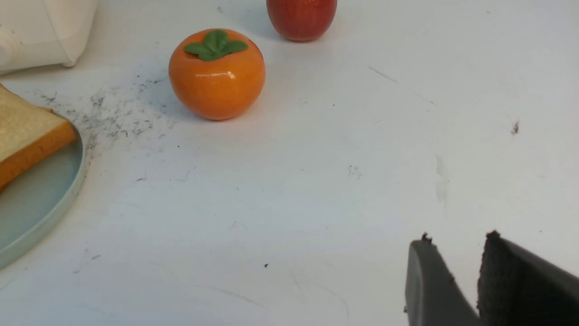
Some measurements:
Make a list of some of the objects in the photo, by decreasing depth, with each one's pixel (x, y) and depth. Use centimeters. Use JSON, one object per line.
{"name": "white plastic appliance", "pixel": [33, 33], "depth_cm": 38.0}
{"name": "orange persimmon", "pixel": [217, 74], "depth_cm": 32.5}
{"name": "light blue plate", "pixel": [35, 202], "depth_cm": 29.4}
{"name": "bread slice", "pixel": [30, 134], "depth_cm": 28.7}

